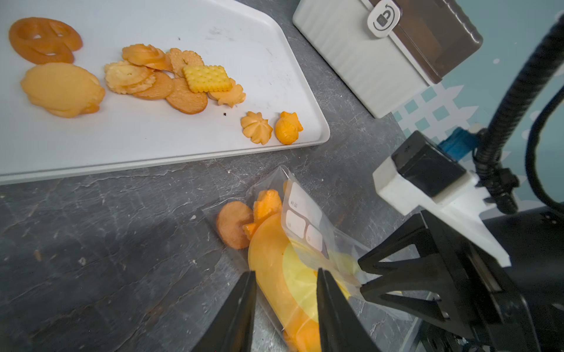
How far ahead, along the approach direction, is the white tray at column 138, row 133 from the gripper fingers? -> 4.2 in
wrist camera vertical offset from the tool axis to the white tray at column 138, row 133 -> Up 1.4 in
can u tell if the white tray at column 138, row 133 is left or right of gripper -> Left
